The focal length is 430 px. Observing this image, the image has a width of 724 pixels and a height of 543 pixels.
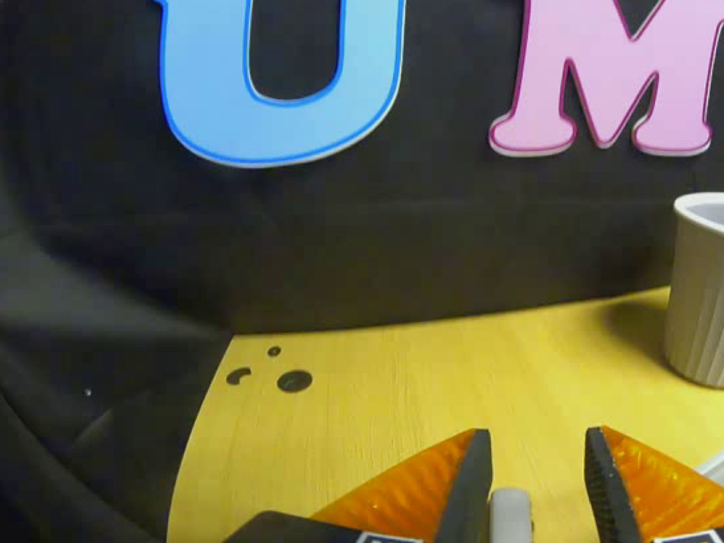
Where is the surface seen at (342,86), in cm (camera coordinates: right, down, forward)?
(-3.3, -20.0, 38.4)

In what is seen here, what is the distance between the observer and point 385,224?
0.49 m

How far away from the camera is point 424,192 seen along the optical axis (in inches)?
18.36

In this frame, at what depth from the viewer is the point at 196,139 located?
42.0 cm

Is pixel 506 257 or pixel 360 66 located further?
pixel 506 257

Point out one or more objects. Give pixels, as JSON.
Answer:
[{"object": "yellow wooden desktop", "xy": [432, 396]}]

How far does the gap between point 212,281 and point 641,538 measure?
1.848 ft

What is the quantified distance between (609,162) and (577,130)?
66 mm

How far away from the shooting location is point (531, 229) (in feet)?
1.59

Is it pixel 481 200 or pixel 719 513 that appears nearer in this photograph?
pixel 719 513

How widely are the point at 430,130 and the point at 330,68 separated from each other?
0.436ft

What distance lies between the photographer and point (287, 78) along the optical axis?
384 millimetres

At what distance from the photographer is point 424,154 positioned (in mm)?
439

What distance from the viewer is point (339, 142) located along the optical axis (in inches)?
16.51

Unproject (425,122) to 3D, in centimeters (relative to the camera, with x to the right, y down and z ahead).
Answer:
(5.8, -17.6, 41.8)

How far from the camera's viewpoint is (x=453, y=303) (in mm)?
560

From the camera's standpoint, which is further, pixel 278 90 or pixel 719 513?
pixel 278 90

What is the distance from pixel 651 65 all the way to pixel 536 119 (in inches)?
6.35
